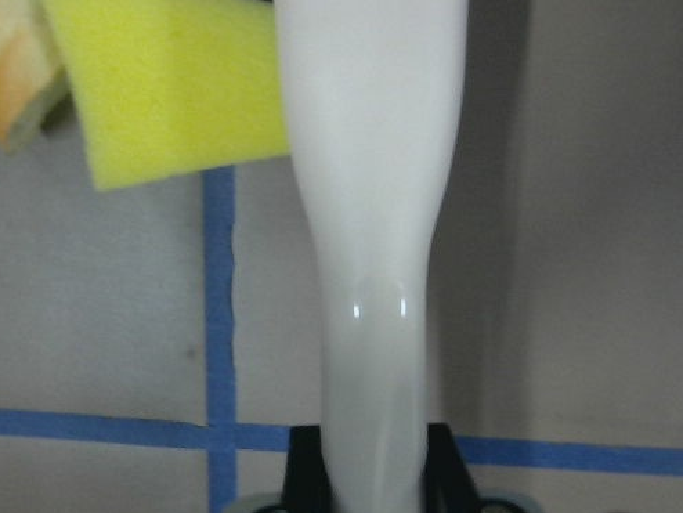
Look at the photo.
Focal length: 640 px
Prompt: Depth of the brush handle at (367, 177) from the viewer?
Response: around 0.133m

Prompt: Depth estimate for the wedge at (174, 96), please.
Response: around 0.158m

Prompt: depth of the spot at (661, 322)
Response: around 0.199m

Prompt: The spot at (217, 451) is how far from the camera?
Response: around 0.217m

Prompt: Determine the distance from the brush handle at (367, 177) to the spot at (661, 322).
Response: around 0.119m

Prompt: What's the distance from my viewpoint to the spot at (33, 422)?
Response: around 0.217m

